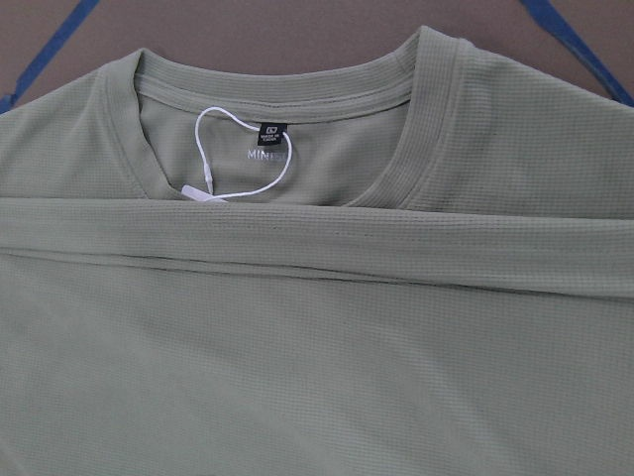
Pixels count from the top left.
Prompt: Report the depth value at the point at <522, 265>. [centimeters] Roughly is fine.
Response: 23 cm.

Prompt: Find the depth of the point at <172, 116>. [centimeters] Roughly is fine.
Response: 27 cm.

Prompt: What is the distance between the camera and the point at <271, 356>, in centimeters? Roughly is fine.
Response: 27 cm.

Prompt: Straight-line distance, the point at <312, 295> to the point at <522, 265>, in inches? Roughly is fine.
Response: 4 in.

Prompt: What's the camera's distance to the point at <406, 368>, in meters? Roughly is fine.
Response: 0.25 m.

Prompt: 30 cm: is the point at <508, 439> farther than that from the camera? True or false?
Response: False.

